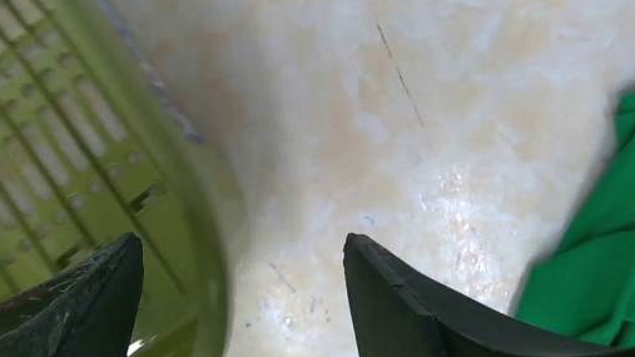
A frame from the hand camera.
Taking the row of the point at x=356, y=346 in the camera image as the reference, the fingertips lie above it.
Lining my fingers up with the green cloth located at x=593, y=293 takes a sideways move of 7.2 in to the right.
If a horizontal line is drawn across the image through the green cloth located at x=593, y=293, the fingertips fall above it.
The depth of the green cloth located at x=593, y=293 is 10.1 in.
